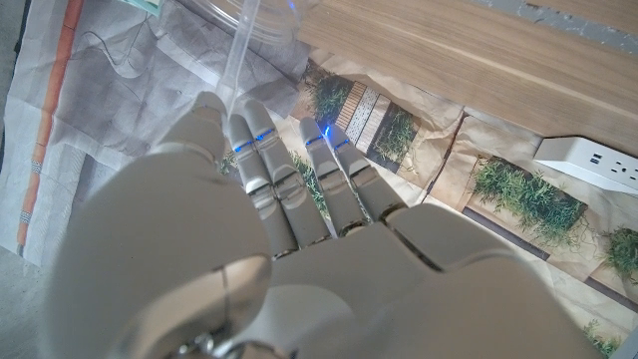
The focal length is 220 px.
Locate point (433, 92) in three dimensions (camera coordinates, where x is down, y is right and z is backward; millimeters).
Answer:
(-176, 247, -462)

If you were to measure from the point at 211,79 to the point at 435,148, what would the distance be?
54.2cm

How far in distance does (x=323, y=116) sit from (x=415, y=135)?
19.9 cm

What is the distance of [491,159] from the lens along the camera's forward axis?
0.454 meters

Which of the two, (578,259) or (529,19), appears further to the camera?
(578,259)

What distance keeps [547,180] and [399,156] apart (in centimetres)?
29.2

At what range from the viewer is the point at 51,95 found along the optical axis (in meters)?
0.614

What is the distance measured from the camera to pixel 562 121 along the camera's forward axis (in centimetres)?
35.9

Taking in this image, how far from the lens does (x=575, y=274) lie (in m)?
0.457

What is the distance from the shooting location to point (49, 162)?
25.13 inches

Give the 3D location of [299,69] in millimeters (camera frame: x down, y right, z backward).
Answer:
(-240, -32, -505)

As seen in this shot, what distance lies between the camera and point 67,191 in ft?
2.086

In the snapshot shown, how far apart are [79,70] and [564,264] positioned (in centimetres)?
122.9

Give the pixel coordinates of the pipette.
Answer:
(239, 52)

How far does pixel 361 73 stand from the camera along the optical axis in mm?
488

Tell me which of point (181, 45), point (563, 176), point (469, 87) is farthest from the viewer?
point (181, 45)

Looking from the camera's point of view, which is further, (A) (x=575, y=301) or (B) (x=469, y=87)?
(A) (x=575, y=301)

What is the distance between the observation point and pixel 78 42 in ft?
1.941
